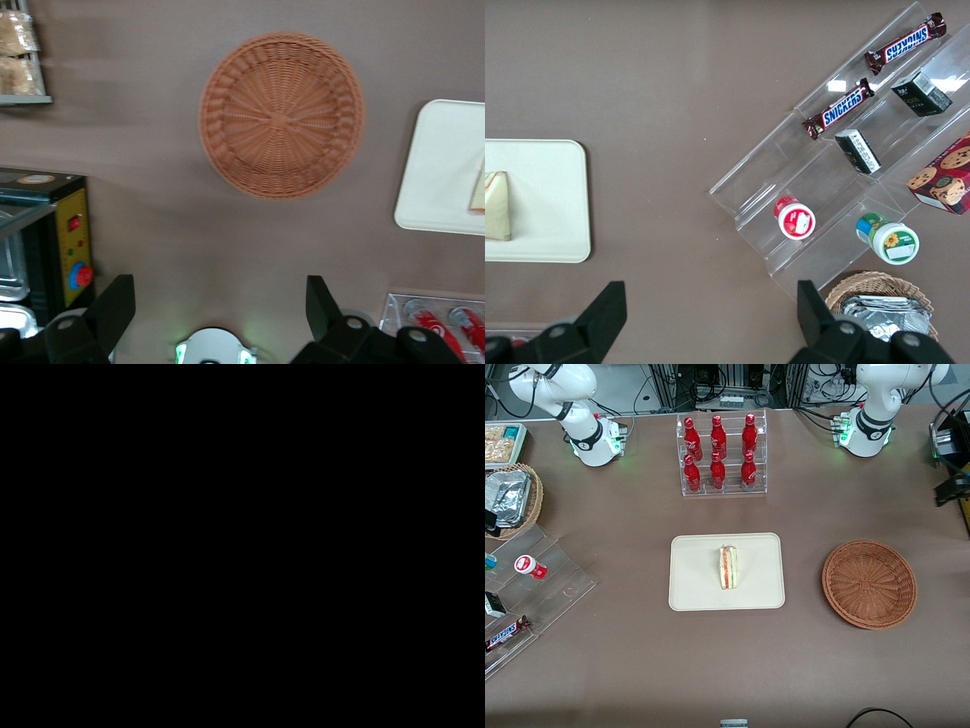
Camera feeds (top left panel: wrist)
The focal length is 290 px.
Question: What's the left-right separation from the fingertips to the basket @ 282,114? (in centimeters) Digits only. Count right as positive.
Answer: 8.6

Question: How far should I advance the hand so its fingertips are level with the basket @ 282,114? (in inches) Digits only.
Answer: 16.6

